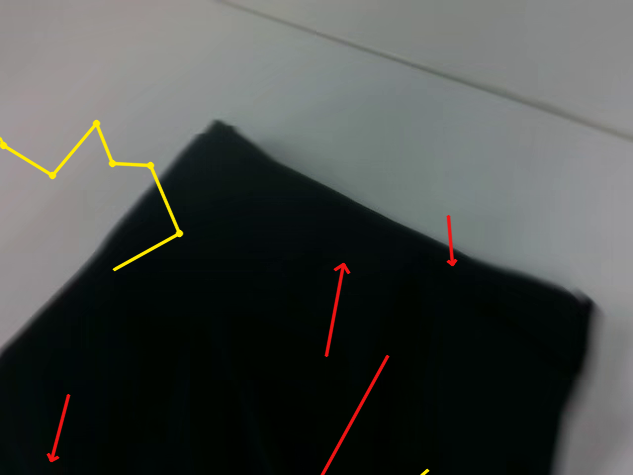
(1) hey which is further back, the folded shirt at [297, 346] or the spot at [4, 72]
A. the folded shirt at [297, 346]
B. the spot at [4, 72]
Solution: B
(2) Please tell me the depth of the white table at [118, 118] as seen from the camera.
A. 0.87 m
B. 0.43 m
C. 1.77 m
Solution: B
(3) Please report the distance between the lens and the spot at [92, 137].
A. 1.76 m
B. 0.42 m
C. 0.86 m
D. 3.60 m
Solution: B
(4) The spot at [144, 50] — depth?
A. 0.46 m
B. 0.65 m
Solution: A
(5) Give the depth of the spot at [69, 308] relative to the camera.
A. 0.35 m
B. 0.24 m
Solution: A
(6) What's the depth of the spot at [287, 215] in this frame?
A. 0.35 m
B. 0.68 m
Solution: A
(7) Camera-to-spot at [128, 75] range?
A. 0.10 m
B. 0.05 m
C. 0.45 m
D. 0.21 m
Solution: C
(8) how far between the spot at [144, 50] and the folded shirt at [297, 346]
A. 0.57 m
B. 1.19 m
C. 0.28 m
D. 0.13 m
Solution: C
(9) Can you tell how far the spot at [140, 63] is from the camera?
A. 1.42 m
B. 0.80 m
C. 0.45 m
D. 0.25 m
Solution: C
